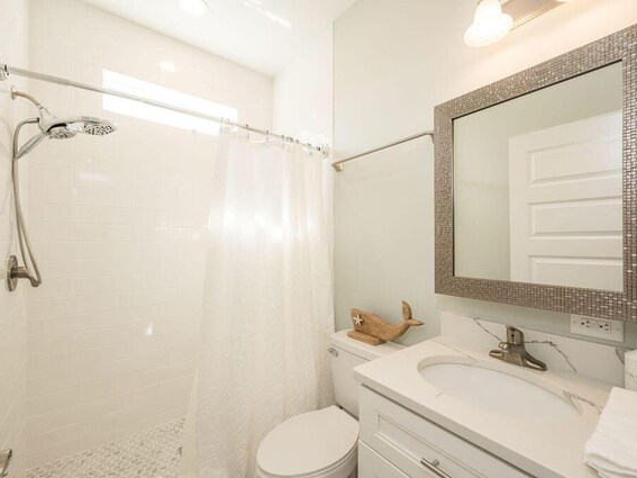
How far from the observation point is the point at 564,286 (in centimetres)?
91

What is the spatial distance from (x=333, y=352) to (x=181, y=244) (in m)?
1.32

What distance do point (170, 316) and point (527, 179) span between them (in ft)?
7.26

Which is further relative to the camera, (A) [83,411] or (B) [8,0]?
(A) [83,411]

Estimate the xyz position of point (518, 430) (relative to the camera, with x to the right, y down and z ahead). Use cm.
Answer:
(46, 44, 65)

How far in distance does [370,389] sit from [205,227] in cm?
171

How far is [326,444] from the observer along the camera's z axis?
118 centimetres

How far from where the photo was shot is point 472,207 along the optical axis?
3.86ft

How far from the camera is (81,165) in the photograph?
176 centimetres

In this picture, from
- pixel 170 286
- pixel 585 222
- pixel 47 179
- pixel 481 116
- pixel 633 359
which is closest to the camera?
pixel 633 359

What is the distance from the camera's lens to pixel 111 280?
186 centimetres

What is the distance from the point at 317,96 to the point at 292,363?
177 cm

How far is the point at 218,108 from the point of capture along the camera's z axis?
2265 mm

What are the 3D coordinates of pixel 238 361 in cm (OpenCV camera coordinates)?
(-39, 60, 141)

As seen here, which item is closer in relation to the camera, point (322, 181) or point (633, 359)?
point (633, 359)

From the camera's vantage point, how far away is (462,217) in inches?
47.4

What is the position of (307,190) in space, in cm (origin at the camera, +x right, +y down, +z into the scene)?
(-7, -29, 174)

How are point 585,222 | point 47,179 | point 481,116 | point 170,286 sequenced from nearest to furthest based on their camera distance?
point 585,222 < point 481,116 < point 47,179 < point 170,286

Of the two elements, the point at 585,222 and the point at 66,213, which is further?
the point at 66,213

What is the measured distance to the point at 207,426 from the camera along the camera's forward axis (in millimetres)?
1343

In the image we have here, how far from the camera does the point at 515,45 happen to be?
107 cm

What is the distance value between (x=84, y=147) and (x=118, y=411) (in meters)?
1.66

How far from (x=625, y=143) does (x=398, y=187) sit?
2.74 feet
